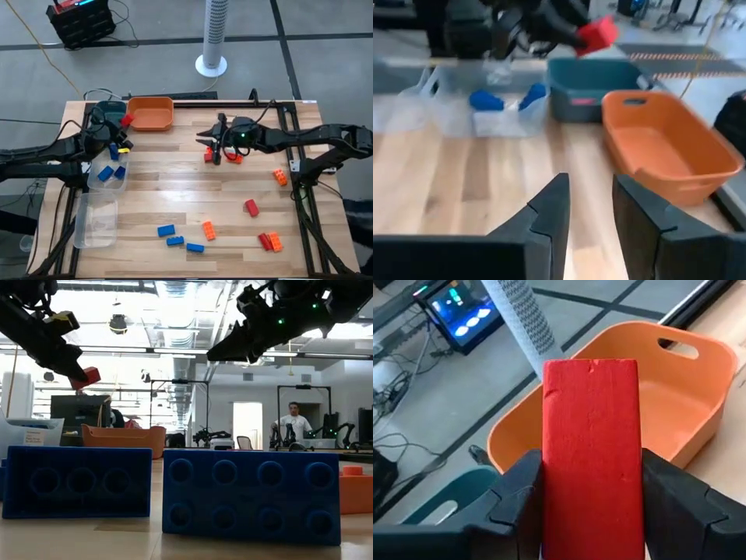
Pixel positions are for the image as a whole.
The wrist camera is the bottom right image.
From where the camera stands, is the spot at [398, 519] or the red block @ [592, 456] closer?
the red block @ [592, 456]
Estimate depth: the spot at [445, 431]. [mm]
1961 millimeters
Would the spot at [563, 388] be farther from the viewpoint than the spot at [484, 438]? Write 1 for yes and 0 for no.
0
How far back from the lens is the spot at [574, 321] in mm?
2186 millimeters
If you stretched a string from the spot at [574, 321] straight to the red block @ [592, 456], how long would it be in mm?
2211 millimeters
How far is the spot at [444, 489] from where the picture was taken in mm?
279 millimeters
